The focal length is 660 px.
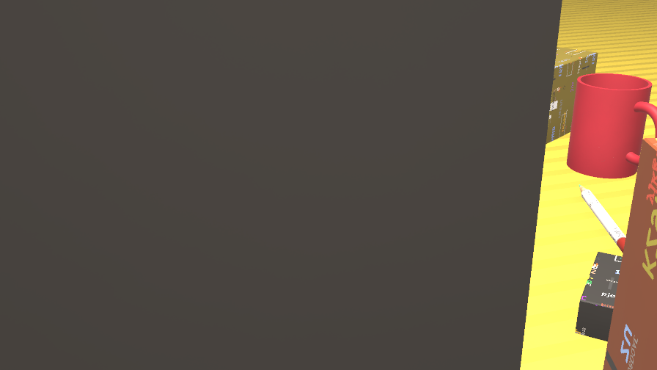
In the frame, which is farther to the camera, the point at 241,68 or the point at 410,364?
the point at 410,364

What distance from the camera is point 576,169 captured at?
2.217 feet

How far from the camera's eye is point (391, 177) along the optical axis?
282 mm

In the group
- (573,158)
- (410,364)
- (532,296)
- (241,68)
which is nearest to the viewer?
(241,68)

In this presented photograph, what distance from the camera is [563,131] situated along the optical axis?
77.7 centimetres

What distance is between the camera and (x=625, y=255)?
0.295 metres

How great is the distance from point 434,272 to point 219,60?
133 mm

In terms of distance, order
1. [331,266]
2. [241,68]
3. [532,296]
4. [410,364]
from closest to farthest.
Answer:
[241,68]
[331,266]
[410,364]
[532,296]

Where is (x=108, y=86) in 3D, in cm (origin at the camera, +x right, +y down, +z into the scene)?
(-8.9, -4.0, 26.7)

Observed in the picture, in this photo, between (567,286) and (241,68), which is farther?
(567,286)

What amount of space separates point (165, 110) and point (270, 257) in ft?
0.261

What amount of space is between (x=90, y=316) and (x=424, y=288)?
0.512 feet

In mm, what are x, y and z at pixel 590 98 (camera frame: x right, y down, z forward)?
(254, -84, 642)

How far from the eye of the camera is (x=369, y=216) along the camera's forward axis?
0.949 feet

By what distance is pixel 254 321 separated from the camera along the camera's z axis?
0.310 meters

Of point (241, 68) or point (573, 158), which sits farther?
point (573, 158)

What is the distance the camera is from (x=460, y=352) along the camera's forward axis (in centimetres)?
31.7

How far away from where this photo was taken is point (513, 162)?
0.279 meters

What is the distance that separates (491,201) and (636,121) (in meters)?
0.424

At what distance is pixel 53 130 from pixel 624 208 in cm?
49.8

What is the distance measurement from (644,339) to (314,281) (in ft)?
0.463

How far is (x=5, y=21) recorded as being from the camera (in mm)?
257

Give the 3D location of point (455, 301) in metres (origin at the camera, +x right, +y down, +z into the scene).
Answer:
(0.059, 0.054, 0.306)
